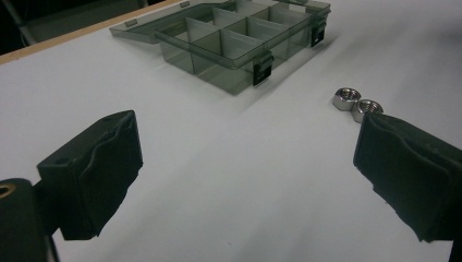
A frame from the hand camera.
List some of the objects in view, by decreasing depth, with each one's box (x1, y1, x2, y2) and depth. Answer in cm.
- gray plastic compartment box: [110, 0, 330, 95]; 26.8 cm
- silver metal nut: [332, 87, 361, 111]; 22.1 cm
- silver metal nut: [351, 99, 384, 123]; 21.2 cm

